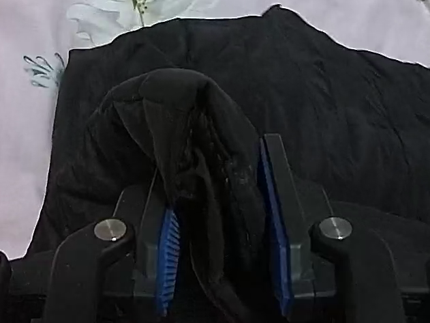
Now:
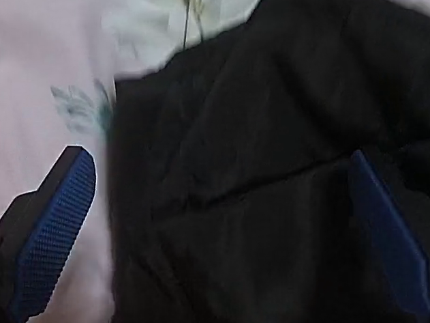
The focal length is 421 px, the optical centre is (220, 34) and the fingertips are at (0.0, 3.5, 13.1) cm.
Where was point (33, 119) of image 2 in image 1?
[8, 75]
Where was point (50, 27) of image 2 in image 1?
[28, 10]
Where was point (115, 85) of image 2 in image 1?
[69, 55]
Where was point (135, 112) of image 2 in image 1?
[80, 74]
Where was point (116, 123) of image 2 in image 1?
[64, 80]
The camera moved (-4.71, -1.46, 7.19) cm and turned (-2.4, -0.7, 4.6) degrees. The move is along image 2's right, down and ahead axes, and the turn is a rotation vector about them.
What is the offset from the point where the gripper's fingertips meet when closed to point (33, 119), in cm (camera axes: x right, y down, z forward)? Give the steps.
In image 1: (8, 75)
Lens distortion: significant, but it mostly cancels in the depth
With the camera's turn undone = (8, 75) rotated by (2.4, 0.7, -4.6) degrees = (18, 74)
Parallax in y = 74 - 119 = -45 px
Pixels from centre = 74 - 34 = 40 px
Depth = (focal length * move down - pixels from centre * move ahead) / parallax = (421 * (-1.46) - 40 * 7.19) / (-45) = (-614.66 - 287.6) / (-45) = -902.26 / (-45) = 20.1 cm
Right of the camera ≈ -9.8 cm
Down from the camera ≈ 4.4 cm
From the fingertips = (right, down, depth) - fingertips = (-9.8, 4.4, 20.1) - (0.0, 3.5, 13.1) = (-9.8, 0.9, 7.0) cm
If I closed now, would that point be between the fingertips? no
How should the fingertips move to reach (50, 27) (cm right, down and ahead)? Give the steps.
In image 1: (28, 10)
Lens distortion: too large to triangulate
Depth by eye ≈ 21.9 cm
Right of the camera ≈ -9.4 cm
Down from the camera ≈ -0.4 cm
From the fingertips = (right, down, depth) - fingertips = (-9.4, -0.4, 21.9) - (0.0, 3.5, 13.1) = (-9.4, -3.9, 8.8) cm
If I closed now, would that point be between the fingertips? no
